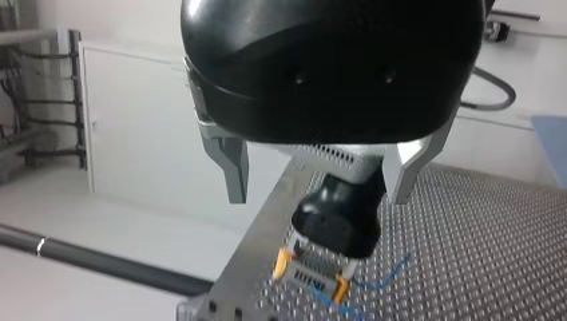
### distance camera the surface at (x=369, y=293)
That's 52.4 cm.

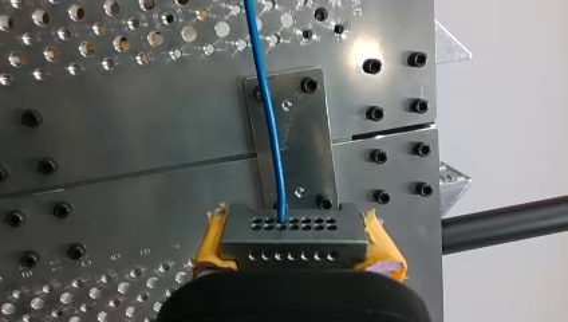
### distance camera the surface at (x=310, y=172)
That's 26.9 cm.

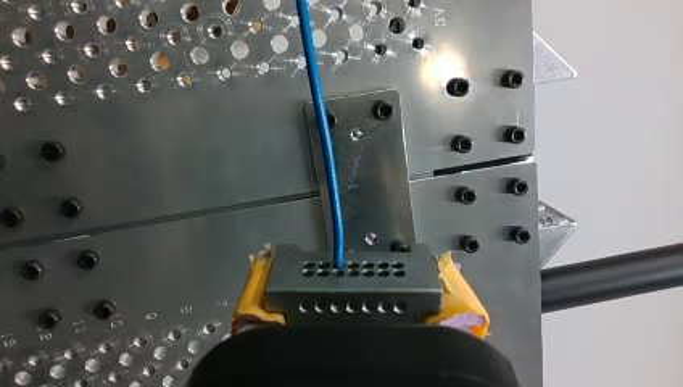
### distance camera the small metal plate at (x=361, y=173)
That's 26.2 cm.

